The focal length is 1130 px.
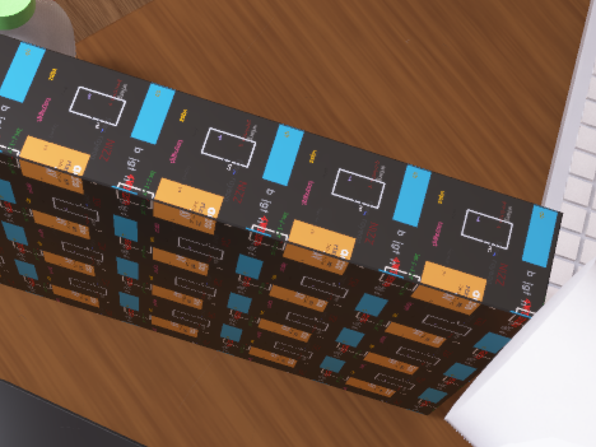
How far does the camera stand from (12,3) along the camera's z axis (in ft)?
1.800

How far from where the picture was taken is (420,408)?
656 mm

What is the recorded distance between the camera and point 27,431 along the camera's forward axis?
2.062 ft

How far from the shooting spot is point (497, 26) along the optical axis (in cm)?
76.8

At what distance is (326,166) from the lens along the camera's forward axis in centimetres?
48.7

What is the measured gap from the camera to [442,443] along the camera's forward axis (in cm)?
66.3

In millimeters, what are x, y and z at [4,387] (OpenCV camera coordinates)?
(-163, 91, 635)

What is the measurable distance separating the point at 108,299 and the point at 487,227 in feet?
0.783

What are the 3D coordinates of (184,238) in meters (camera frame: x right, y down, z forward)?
(-0.051, 0.007, 0.504)

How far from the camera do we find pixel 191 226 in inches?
19.16

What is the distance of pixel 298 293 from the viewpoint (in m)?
0.529

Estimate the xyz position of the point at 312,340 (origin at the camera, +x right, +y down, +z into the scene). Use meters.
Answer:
(0.008, 0.061, 0.592)

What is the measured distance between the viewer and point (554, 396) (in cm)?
30.1
